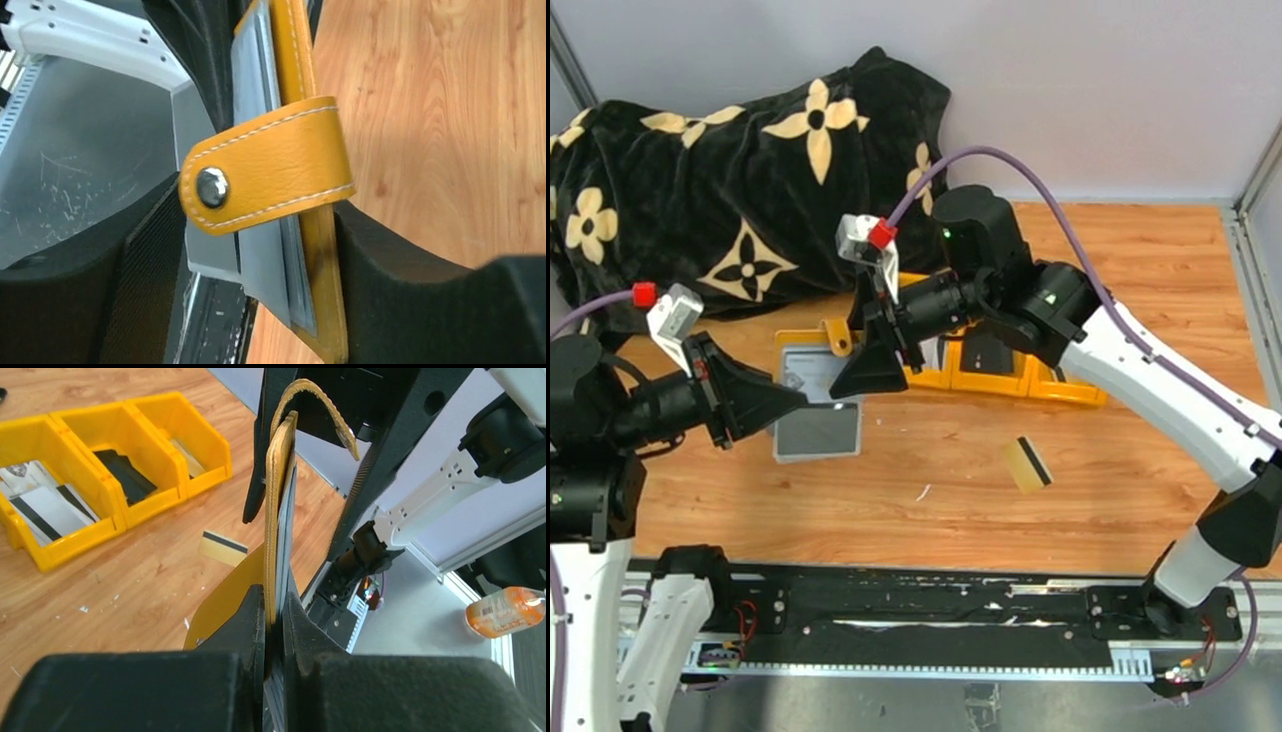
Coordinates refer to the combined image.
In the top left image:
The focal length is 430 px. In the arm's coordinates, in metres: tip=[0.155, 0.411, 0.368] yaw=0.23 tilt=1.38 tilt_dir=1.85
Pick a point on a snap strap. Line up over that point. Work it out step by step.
Snap strap: pixel (275, 165)
Spot straight below the gripper: (339, 304)
Gap right in the picture ≈ 0.021 m, after correcting for the viewing angle (in raw pixels, the point is left of the landing spot)
Gap up in the picture ≈ -0.018 m, after correcting for the viewing angle (in raw pixels, the point is above the landing spot)
Picture right, in the arm's axes = (cos(yaw), sin(yaw)) = (cos(0.23), sin(0.23)) = (0.974, 0.228)
Picture up, in the arm's axes = (-sin(yaw), cos(yaw)) = (-0.228, 0.974)
Move = gap right · picture right + gap up · picture up = 0.021 · (0.974, 0.228) + (-0.018) · (-0.228, 0.974) = (0.025, -0.013) m
Goal = tip + move = (0.155, 0.411) + (0.025, -0.013) = (0.180, 0.398) m
Distance to move = √(0.025² + (-0.013)²) = 0.028 m
Lined up before the move (within 0.02 m)? 0.028 ≥ 0.02, so no
